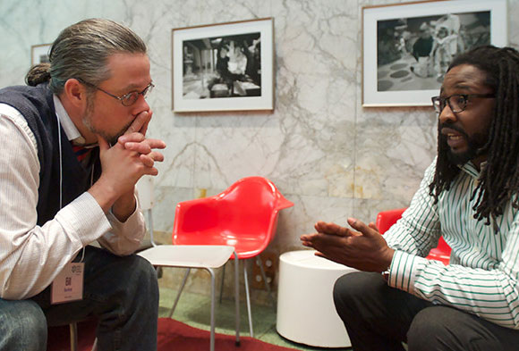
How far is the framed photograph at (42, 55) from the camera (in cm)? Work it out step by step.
Endpoints: (40, 44), (40, 63)
Real span ≈ 17.7 cm
Span in pixels = 63 − 44 = 19 px
Focal length ≈ 450 px
Distance from the camera = focal length × real span ÷ span in pixels = 450 × 17.7 ÷ 19 = 419.2 cm
